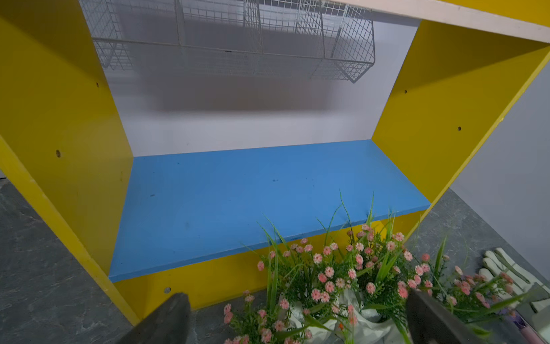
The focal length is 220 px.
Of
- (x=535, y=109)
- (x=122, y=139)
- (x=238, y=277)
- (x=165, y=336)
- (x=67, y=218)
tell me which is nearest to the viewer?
(x=165, y=336)

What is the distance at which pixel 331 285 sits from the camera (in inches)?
9.71

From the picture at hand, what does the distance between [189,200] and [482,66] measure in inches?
18.03

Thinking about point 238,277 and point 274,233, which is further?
point 238,277

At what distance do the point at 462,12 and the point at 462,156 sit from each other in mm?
235

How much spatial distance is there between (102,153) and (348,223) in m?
0.335

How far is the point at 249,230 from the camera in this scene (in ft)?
1.030

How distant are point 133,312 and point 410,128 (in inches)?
20.99

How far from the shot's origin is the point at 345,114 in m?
0.694

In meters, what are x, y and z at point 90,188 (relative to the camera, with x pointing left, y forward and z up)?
(0.184, 0.243, -0.016)

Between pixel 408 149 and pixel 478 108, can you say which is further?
pixel 408 149

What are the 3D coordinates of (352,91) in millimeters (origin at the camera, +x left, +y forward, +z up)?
(-231, 650, 222)

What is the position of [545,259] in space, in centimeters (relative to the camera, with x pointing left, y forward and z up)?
(-63.2, 46.5, -19.0)

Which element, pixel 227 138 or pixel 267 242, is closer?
pixel 267 242

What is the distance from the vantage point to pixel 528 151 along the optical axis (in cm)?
48.9

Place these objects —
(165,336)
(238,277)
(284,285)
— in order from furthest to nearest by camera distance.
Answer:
(238,277)
(284,285)
(165,336)

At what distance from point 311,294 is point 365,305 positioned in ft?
0.298

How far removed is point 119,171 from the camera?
32.4cm

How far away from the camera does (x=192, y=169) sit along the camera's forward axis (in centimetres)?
39.1

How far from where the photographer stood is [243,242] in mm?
301

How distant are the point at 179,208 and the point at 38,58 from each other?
19.6cm

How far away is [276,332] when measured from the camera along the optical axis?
0.232m

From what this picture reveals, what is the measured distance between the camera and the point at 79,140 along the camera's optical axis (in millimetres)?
235
